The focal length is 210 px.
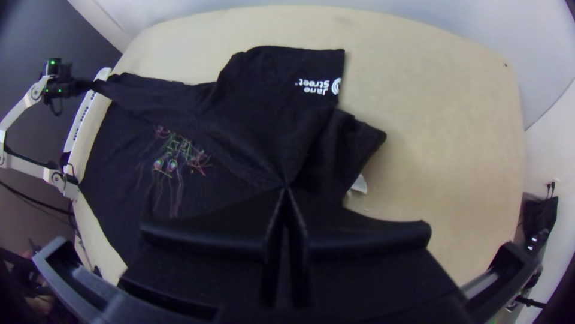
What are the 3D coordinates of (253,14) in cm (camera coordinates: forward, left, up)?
(36.5, 7.2, 25.4)

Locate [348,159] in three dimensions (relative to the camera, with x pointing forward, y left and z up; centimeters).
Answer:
(18.3, -5.5, -2.0)

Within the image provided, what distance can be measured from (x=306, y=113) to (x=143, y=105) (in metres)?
0.314

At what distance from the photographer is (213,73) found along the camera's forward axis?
320 mm

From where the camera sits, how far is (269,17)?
1.116ft

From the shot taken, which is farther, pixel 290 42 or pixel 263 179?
pixel 290 42

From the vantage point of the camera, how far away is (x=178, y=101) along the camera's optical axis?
0.933ft

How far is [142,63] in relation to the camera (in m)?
0.472

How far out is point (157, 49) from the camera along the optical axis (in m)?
0.464

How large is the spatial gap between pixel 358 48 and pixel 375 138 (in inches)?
5.48

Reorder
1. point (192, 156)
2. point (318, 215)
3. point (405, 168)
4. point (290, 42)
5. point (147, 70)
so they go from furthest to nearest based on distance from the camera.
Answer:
point (147, 70), point (290, 42), point (192, 156), point (405, 168), point (318, 215)

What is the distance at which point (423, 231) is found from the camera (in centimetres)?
3.7

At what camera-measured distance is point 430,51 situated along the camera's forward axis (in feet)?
0.710

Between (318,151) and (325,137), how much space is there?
1.5 centimetres

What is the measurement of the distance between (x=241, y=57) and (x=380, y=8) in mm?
270

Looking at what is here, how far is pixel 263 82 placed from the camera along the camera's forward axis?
0.256 meters

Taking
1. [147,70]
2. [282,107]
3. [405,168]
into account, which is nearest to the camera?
[405,168]

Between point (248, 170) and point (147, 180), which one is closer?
point (248, 170)

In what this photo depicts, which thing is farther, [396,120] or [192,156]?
[192,156]

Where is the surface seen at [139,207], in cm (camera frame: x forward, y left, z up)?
(26.1, 24.6, -11.5)

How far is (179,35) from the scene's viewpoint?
445 millimetres

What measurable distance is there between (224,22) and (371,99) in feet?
1.172

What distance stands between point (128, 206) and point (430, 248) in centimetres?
44.2
